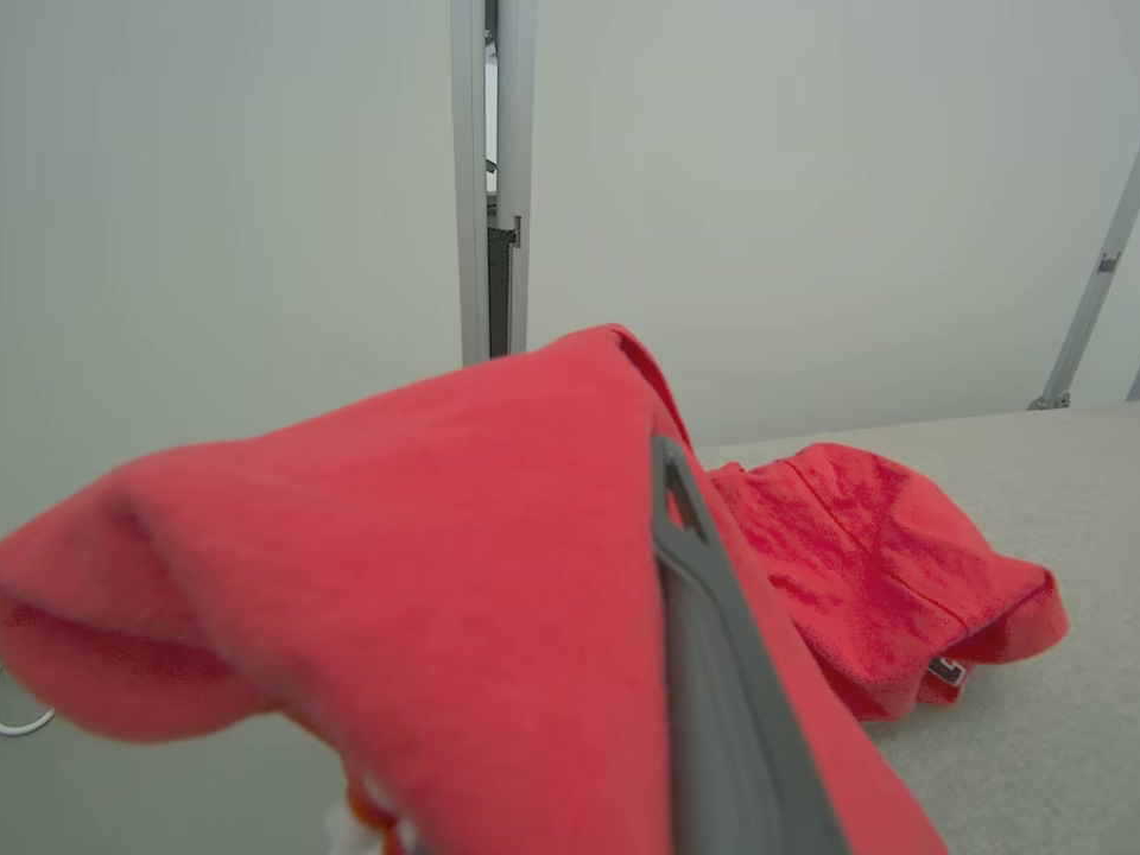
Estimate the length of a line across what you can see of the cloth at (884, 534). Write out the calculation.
Physical span ≈ 12.2 cm
Edges: (831, 444), (967, 675)
Apparent span = √((967 - 831)² + (675 - 444)²) = 268 px
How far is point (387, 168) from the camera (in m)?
0.56
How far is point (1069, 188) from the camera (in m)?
0.93
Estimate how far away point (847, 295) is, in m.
0.85
